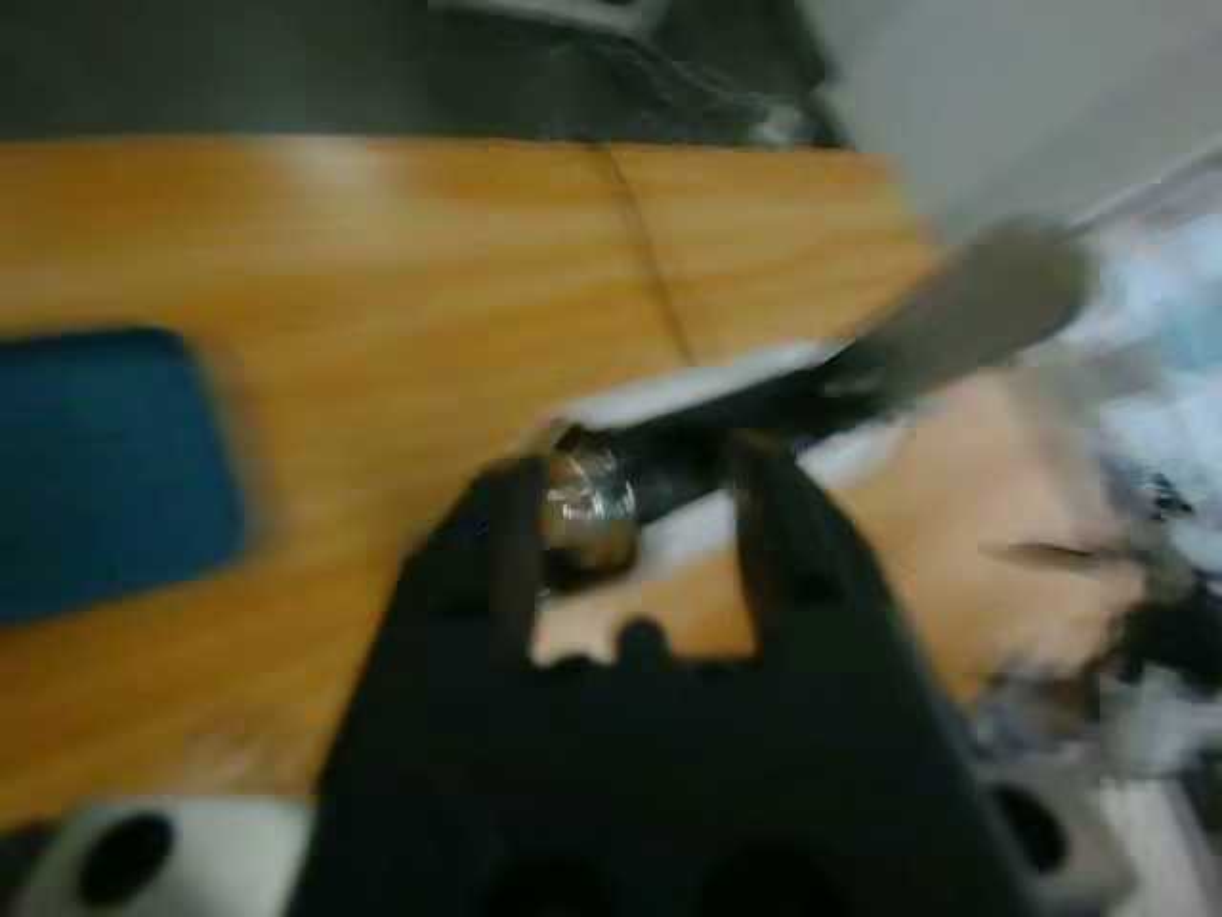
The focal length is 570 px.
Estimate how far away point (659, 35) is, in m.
1.984
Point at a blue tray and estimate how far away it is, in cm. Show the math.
Location: (121, 497)
Edges: (104, 330), (124, 593)
Span in pixels = √((124 - 104)² + (593 - 330)²) = 264 px
Real span ≈ 16.3 cm
Distance from the camera = focal length × real span / span in pixels = 570 × 16.3 / 264 = 35.2 cm
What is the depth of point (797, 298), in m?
0.738
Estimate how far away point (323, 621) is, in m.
0.372
